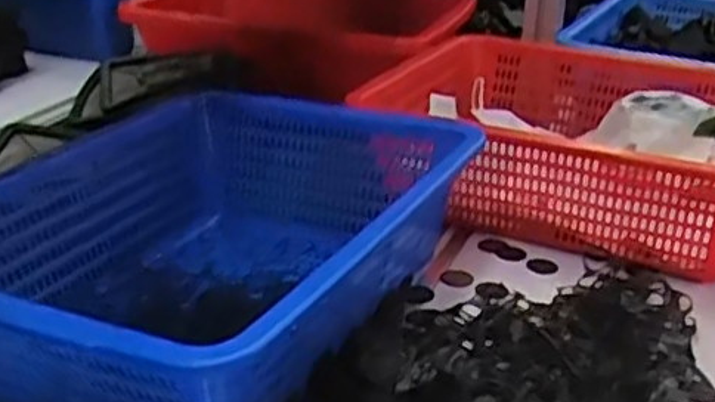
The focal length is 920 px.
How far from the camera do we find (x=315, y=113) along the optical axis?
2.658 feet

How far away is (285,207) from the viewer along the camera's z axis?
32.12 inches

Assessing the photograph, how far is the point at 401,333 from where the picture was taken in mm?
668

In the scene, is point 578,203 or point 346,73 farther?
point 346,73

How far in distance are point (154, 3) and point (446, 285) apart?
552 mm

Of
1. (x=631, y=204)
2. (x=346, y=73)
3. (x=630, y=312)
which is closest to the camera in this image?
(x=630, y=312)

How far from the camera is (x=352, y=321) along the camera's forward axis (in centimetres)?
64.9

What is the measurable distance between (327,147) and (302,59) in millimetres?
304

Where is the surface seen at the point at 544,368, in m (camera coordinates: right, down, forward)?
(0.129, 0.115, 0.623)

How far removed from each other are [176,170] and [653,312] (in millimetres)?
413

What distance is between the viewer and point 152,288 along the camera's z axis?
28.95 inches

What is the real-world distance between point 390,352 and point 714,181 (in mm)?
291

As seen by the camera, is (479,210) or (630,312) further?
(479,210)

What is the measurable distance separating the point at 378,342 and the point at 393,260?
0.137 m

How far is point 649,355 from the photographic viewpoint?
62.8 cm

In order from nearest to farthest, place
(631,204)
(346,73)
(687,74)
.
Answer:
(631,204) < (687,74) < (346,73)

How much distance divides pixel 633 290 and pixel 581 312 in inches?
2.15

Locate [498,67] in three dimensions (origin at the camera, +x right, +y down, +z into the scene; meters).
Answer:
(0.155, -0.146, 1.013)

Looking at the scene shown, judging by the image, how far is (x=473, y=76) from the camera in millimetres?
983

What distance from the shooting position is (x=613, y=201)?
0.758 m

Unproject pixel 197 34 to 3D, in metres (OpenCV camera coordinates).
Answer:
(-0.183, -0.190, 1.070)

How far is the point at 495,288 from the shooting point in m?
0.749

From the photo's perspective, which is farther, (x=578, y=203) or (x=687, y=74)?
(x=687, y=74)
